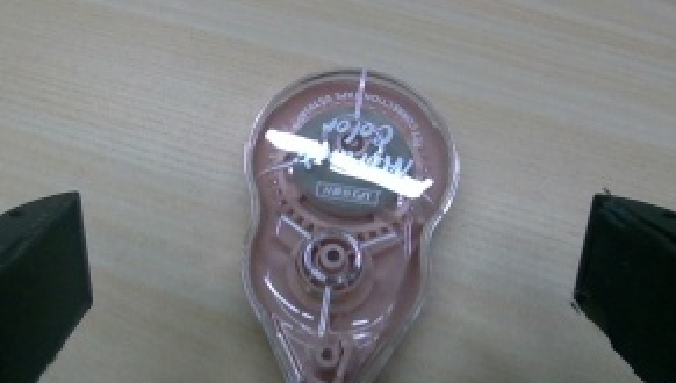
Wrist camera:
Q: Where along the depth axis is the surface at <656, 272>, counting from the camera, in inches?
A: About 3.0 in
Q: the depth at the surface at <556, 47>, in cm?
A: About 16.1 cm
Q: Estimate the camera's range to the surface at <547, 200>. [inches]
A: About 5.3 in
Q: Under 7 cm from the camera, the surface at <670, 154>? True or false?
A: False
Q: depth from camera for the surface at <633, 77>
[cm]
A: About 15.7 cm
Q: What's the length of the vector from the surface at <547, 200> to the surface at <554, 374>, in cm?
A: About 4.3 cm
